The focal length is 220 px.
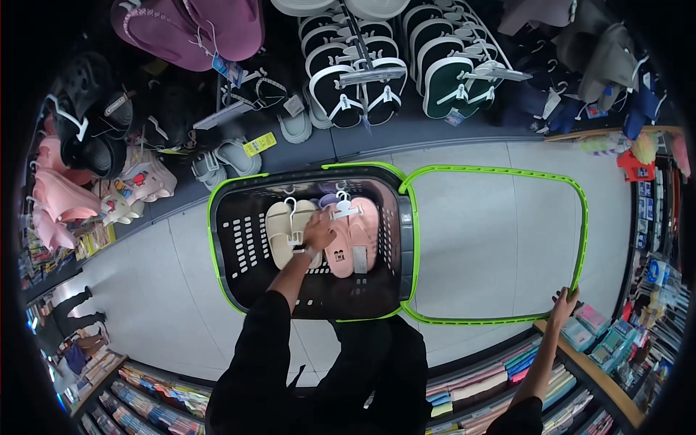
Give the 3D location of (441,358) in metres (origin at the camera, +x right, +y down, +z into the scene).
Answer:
(0.475, 0.724, 1.054)

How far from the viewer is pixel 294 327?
101.8cm

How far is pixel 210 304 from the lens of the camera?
3.363 ft

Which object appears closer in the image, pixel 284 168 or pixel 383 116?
pixel 383 116

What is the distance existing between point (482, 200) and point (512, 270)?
449 mm

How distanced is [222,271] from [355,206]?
44.8 cm

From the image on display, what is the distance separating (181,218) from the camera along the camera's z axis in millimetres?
888

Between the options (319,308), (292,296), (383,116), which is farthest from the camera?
(319,308)

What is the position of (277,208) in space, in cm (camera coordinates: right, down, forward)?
(-28.4, -8.1, 74.2)

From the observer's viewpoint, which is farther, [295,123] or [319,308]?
[319,308]

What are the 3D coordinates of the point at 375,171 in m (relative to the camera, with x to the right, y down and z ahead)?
(0.036, -0.129, 0.464)

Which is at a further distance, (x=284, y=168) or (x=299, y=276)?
(x=284, y=168)

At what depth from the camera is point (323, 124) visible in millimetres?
684

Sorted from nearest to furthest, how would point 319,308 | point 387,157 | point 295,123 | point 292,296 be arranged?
point 292,296
point 295,123
point 319,308
point 387,157

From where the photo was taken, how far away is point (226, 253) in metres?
0.535

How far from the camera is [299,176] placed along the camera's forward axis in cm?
47.5

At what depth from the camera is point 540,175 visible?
0.349m

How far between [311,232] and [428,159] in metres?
0.608

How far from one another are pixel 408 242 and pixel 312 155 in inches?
18.66

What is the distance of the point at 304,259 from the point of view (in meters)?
0.507

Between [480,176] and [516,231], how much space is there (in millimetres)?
359

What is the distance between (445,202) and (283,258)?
0.706 meters

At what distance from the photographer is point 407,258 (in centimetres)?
47.9
